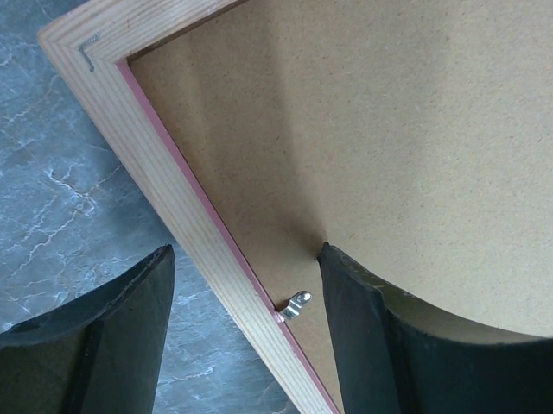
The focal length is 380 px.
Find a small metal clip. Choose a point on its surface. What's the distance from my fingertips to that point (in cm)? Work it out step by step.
Where the fingertips would meet: at (248, 254), depth ≈ 14.9 cm
Small metal clip: at (299, 299), depth ≈ 16.9 cm
Forward = object depth − fingertip depth = 16.9 − 14.9 = 2.0 cm
Right of the fingertips ≈ 2.3 cm
Down from the fingertips ≈ 2.3 cm
Straight-line distance = √(forward² + right² + down²) = √(2.0² + 2.3² + 2.3²) = 3.8 cm
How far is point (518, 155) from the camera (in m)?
0.14
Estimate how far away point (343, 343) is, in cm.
11.3
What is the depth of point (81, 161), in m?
0.14
